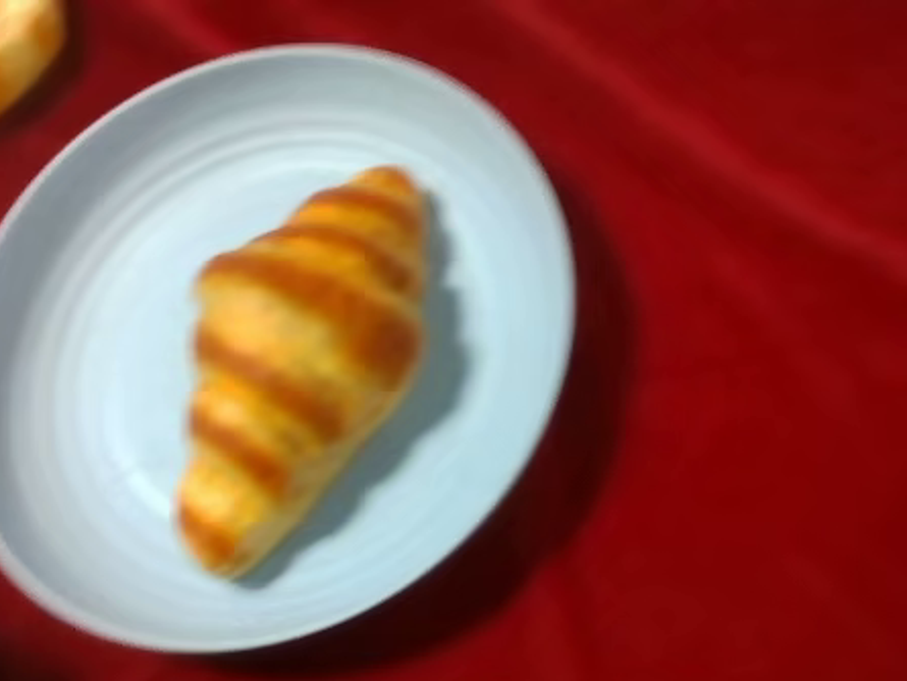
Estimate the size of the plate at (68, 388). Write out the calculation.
Physical size ≈ 22.9 cm
Edges: (20, 587), (495, 113)
Apparent size = √((495 − 20)² + (587 − 113)²) = 671 px
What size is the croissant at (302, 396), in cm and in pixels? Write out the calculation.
Physical size ≈ 11.7 cm
Edges: (291, 528), (321, 191)
Apparent size = √((321 − 291)² + (528 − 191)²) = 338 px
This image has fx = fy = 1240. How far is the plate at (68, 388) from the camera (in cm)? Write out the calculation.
Depth = focal length × physical size ÷ apparent size = 1240 × 22.9 ÷ 671 = 42.3 cm
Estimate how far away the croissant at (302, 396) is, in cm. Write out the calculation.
Depth = focal length × physical size ÷ apparent size = 1240 × 11.7 ÷ 338 = 42.9 cm
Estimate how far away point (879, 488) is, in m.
0.40
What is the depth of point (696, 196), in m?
0.45
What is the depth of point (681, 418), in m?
0.42
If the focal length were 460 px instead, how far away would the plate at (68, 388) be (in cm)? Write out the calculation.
Depth = focal length × physical size ÷ apparent size = 460 × 22.9 ÷ 671 = 15.7 cm
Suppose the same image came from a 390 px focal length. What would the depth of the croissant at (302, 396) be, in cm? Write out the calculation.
Depth = focal length × physical size ÷ apparent size = 390 × 11.7 ÷ 338 = 13.5 cm
